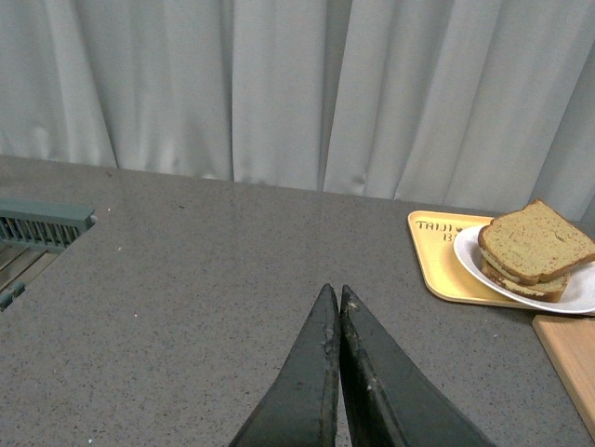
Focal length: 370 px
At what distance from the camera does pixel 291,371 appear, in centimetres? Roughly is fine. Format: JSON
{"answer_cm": 7}
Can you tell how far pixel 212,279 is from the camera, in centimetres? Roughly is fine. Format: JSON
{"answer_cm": 51}
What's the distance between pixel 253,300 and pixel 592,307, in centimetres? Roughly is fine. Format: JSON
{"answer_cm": 43}
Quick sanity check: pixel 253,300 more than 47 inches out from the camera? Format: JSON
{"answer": false}
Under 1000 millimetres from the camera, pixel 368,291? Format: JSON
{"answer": true}
